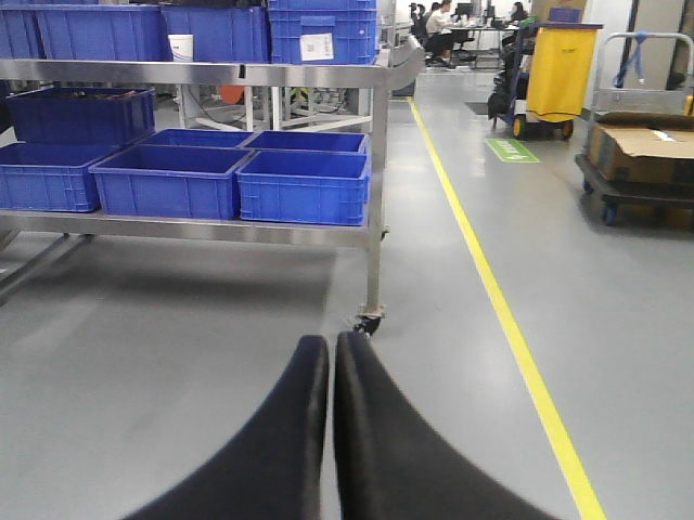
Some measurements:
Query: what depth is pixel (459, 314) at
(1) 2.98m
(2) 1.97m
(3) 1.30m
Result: 2
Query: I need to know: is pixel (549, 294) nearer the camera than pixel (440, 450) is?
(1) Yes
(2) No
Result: 2
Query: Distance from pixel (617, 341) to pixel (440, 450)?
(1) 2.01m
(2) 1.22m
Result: 1
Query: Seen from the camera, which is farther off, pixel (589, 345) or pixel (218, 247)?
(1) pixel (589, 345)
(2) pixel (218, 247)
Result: 2
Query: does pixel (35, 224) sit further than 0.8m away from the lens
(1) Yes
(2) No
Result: 1
